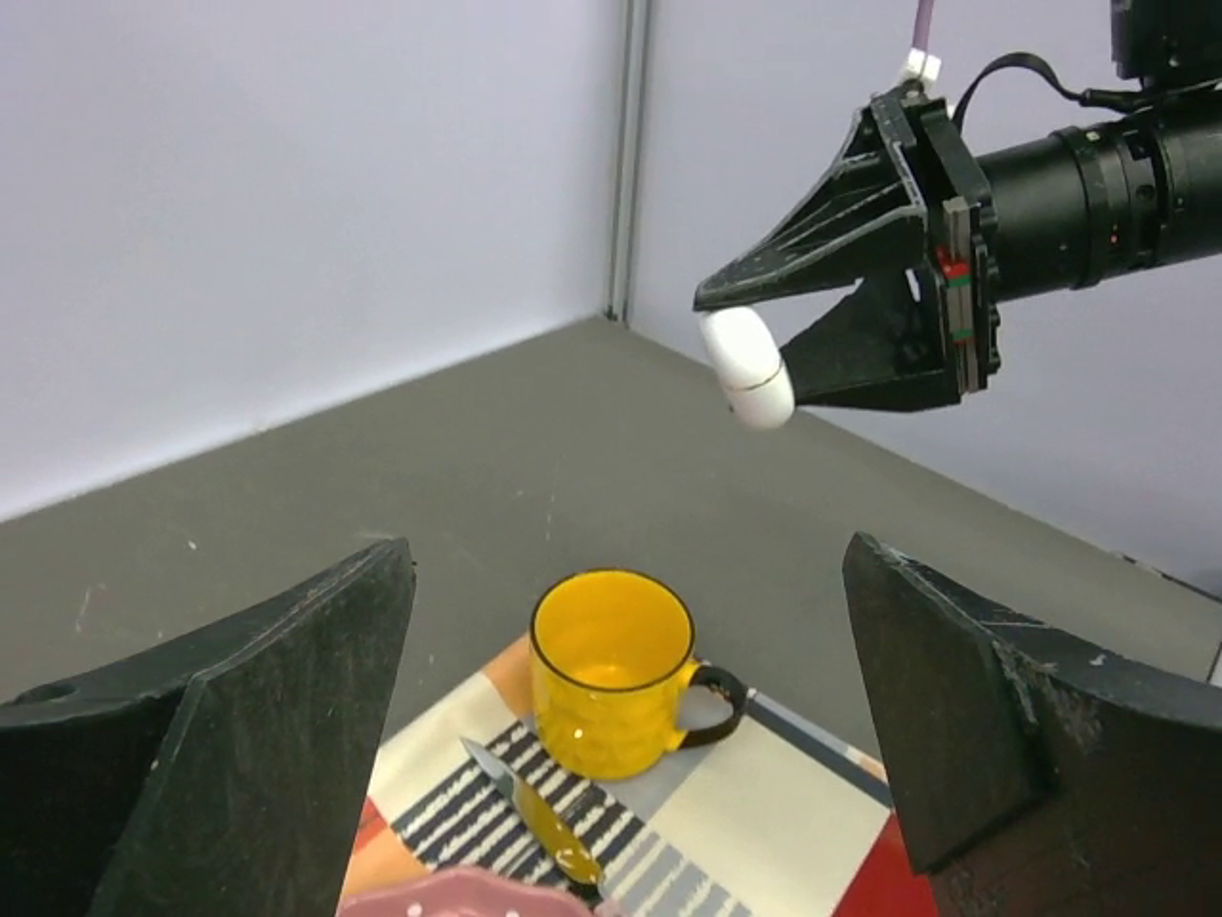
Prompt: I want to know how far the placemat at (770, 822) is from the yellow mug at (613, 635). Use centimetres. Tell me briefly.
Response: Approximately 13.4 cm.

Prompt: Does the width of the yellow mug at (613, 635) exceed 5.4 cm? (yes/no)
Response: yes

